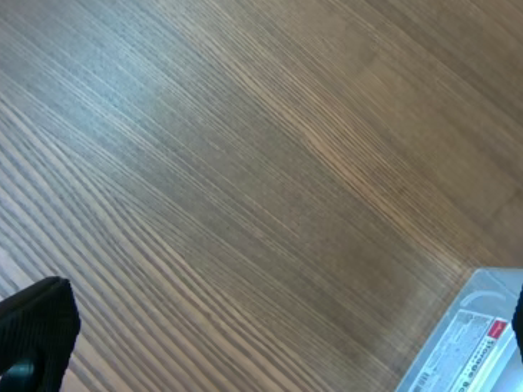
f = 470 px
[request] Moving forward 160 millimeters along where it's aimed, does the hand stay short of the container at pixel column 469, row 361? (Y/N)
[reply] N
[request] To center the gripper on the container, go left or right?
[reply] right
